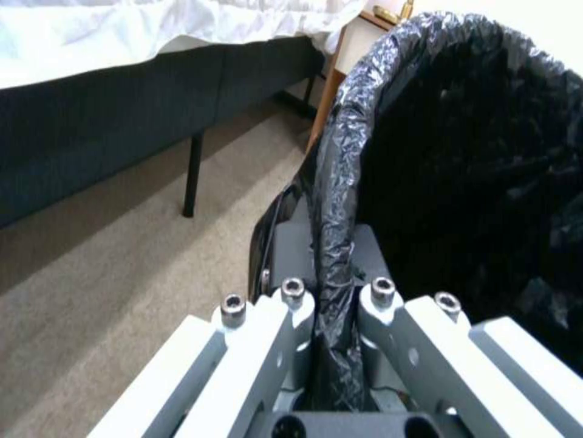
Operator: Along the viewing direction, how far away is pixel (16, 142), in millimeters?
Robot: 268 mm
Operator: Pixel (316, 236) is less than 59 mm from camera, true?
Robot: Nope
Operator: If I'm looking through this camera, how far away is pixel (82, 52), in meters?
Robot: 0.244 m
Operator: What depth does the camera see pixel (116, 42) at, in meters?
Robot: 0.268 m
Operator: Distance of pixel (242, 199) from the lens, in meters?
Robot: 0.831 m
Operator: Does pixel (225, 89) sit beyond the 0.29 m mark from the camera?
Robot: Yep
